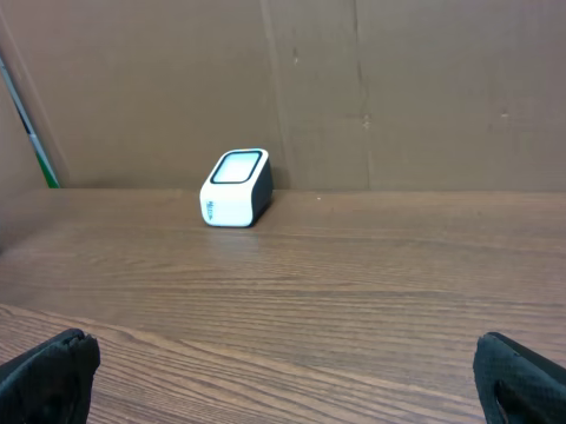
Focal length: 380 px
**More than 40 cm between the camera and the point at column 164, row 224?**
yes

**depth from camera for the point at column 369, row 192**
63.4 cm

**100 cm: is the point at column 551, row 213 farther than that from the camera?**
no

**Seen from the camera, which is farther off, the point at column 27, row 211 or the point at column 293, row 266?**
the point at column 27, row 211

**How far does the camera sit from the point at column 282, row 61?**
60.9 cm

